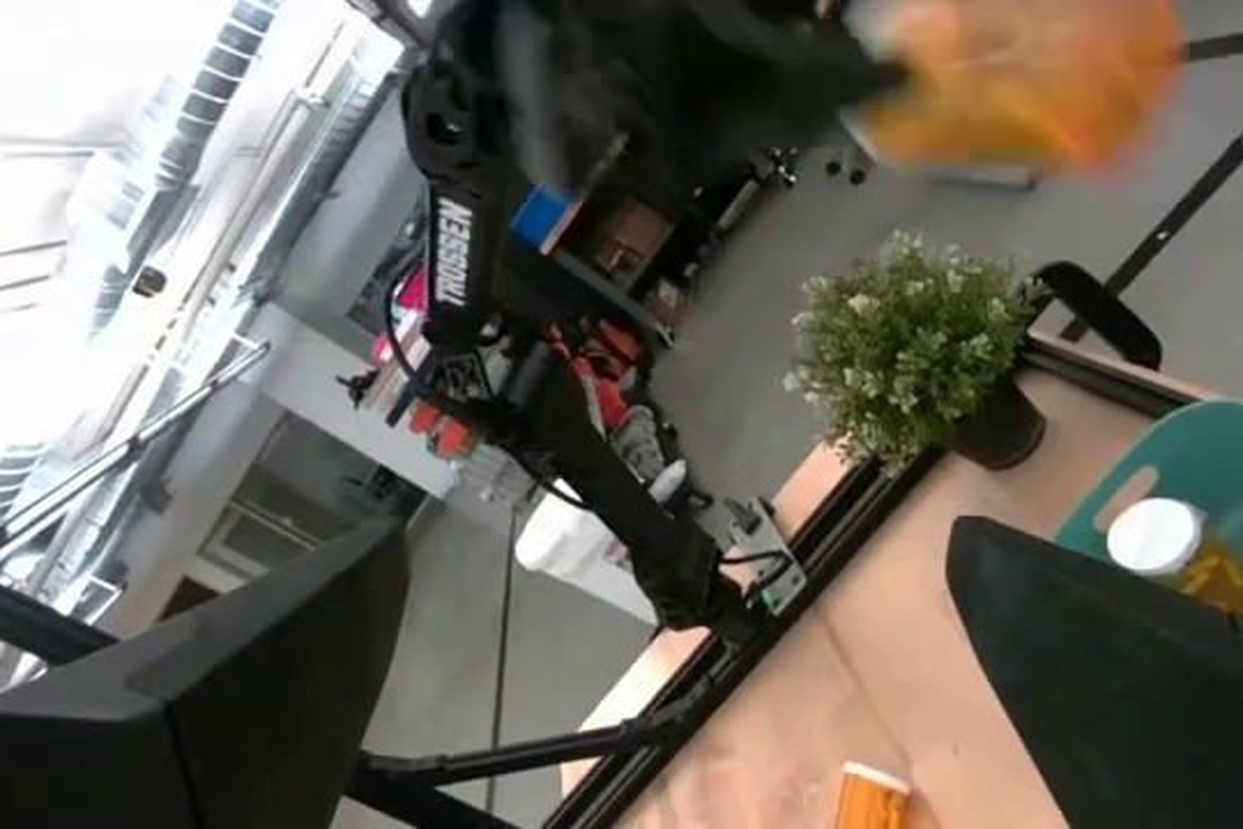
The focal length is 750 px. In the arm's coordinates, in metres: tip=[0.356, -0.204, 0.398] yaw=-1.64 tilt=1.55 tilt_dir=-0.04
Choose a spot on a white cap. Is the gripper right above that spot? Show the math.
White cap: at (1156, 530)
Where the gripper would land: below the picture
Gap right in the picture ≈ 0.055 m
Gap up in the picture ≈ 0.257 m
Picture right, in the arm's axes = (cos(yaw), sin(yaw)) = (cos(-1.64), sin(-1.64)) = (-0.069, -0.998)
Picture up, in the arm's axes = (-sin(yaw), cos(yaw)) = (0.998, -0.069)
Move = gap right × picture right + gap up × picture up = 0.055 × (-0.069, -0.998) + 0.257 × (0.998, -0.069) = (0.253, -0.073) m
New position = tip + move = (0.356, -0.204) + (0.253, -0.073) = (0.609, -0.277) m
Distance to move = √(0.253² + (-0.073)²) = 0.263 m
Lined up (within 0.02 m)? 0.263 ≥ 0.02, so no
